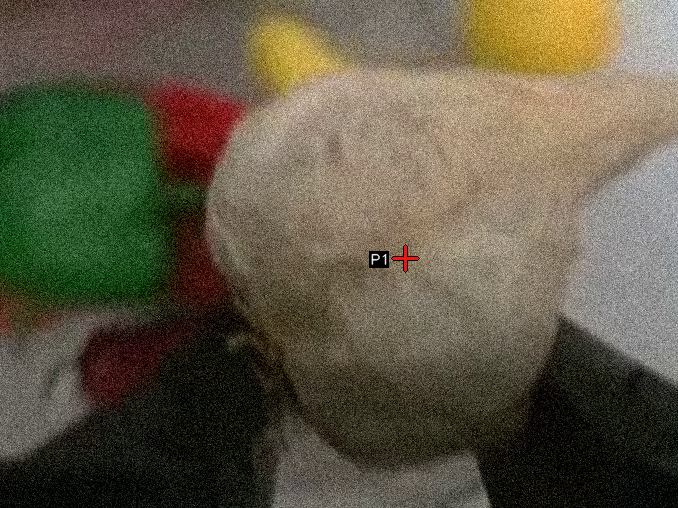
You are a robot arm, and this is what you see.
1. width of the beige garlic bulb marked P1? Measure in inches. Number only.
1.5
